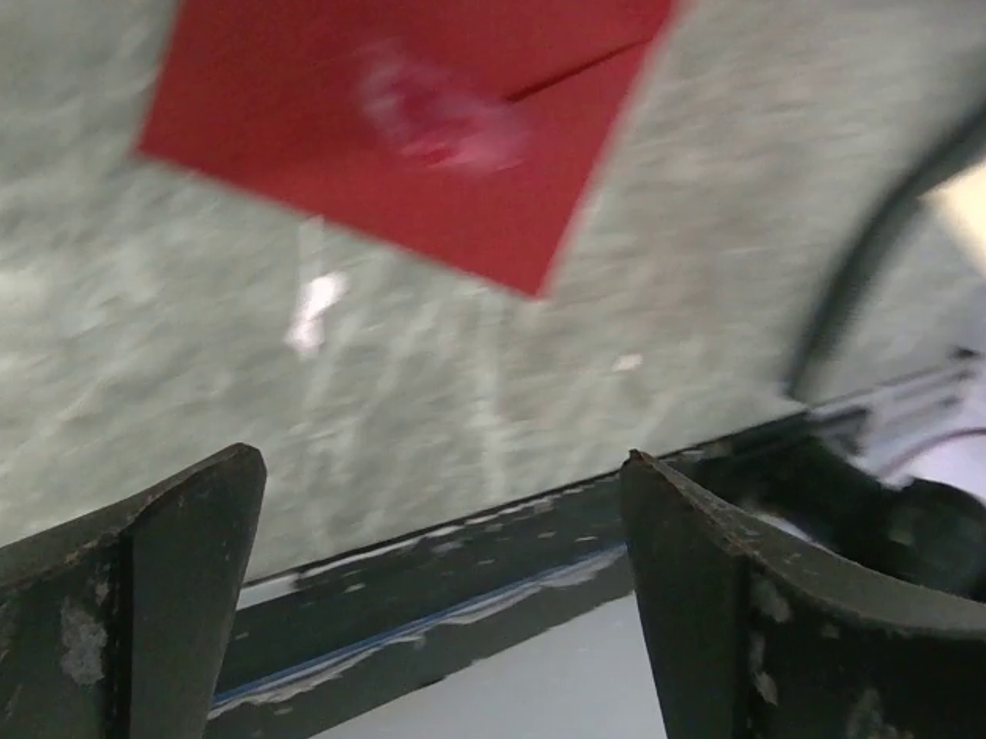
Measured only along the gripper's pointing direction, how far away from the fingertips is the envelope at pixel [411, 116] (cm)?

Approx. 12.8 cm.

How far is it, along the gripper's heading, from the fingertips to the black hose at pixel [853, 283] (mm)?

226 mm in the pointing direction.

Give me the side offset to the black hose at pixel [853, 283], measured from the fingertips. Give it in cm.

It comes to 23.9 cm to the right.

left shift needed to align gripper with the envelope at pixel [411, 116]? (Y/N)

Y.

